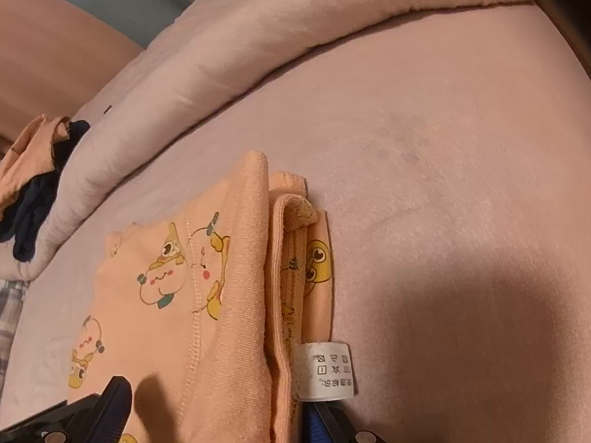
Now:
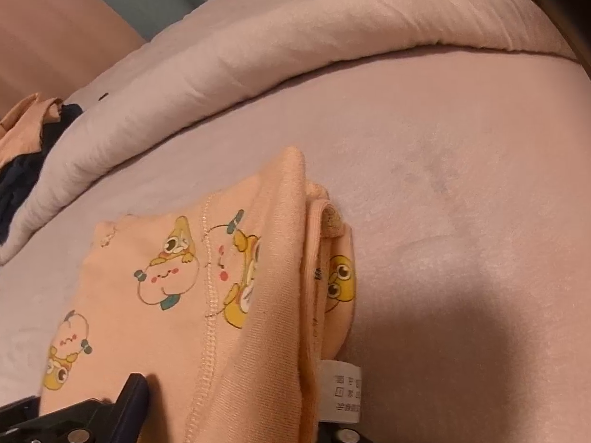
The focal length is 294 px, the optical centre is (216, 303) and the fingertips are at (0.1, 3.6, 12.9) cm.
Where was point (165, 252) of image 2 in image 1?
[162, 256]
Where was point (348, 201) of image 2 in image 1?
[322, 186]
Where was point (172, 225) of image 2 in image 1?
[167, 231]
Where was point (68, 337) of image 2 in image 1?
[85, 340]
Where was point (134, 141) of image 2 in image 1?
[137, 153]
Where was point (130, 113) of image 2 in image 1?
[128, 127]
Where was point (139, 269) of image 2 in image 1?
[141, 273]
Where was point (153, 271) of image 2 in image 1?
[152, 274]
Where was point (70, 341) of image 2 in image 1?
[87, 343]
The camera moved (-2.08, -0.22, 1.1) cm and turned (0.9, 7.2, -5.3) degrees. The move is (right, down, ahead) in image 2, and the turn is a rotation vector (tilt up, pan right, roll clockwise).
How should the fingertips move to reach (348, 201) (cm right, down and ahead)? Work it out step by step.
In image 1: (322, 186)
Lens distortion: large, but it mostly cancels out here
Without the rotation = (322, 186) rotated by (-0.9, -7.2, 5.3) degrees = (291, 204)
Parallax in x = 291 - 348 = -57 px
Pixels from centre = 291 - 216 = 75 px
Depth = (focal length * move right - pixels from centre * move ahead) / parallax = (294 * (-2.08) - 75 * 1.1) / (-57) = (-611.52 - 82.5) / (-57) = -694.02 / (-57) = 12.2 cm
Right of the camera ≈ 6.2 cm
Down from the camera ≈ -4.8 cm
From the fingertips = (right, down, depth) - fingertips = (6.2, -4.8, 12.2) - (0.1, 3.6, 12.9) = (6.1, -8.4, -0.7) cm
Would closing now pinch that exact spot? no
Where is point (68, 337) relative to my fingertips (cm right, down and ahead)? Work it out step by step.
In image 1: (85, 340)
Lens distortion: too large to triangulate
Estimated depth ≈ 13.8 cm
Right of the camera ≈ -7.7 cm
Down from the camera ≈ 1.8 cm
From the fingertips = (right, down, depth) - fingertips = (-7.7, 1.8, 13.8) - (0.1, 3.6, 12.9) = (-7.8, -1.8, 0.9) cm
Would closing now pinch that exact spot? no
